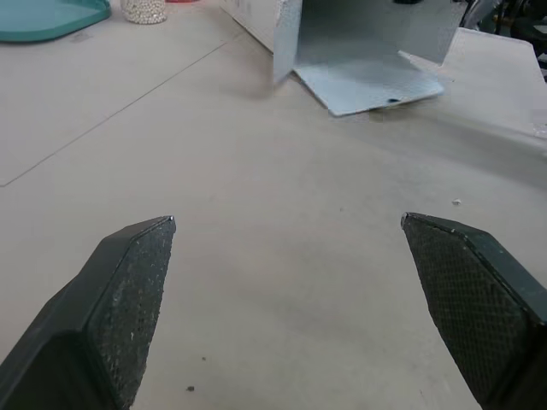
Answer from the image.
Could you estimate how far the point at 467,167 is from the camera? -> 0.275 m
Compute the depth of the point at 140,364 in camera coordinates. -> 0.071 m
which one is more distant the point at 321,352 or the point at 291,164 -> The point at 291,164
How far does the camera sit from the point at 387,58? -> 0.411 m
